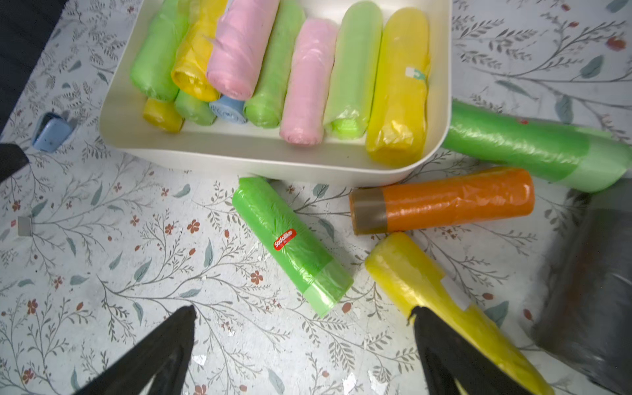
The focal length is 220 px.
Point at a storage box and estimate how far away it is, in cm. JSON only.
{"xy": [244, 150], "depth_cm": 29.3}
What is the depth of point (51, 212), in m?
0.34
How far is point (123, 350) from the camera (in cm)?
26.1
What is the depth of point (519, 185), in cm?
18.1
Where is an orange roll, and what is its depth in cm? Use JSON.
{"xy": [494, 194], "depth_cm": 18.4}
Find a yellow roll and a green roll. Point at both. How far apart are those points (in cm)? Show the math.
Yellow roll: at (411, 278), depth ≈ 18.1 cm
Green roll: at (321, 280), depth ≈ 19.7 cm
Offset across the image ≈ 7.3 cm
Depth offset = 19.7 - 18.1 = 1.6 cm
Total distance = sqrt(offset across the image^2 + depth offset^2) = sqrt(7.3^2 + 1.6^2) = 7.5 cm
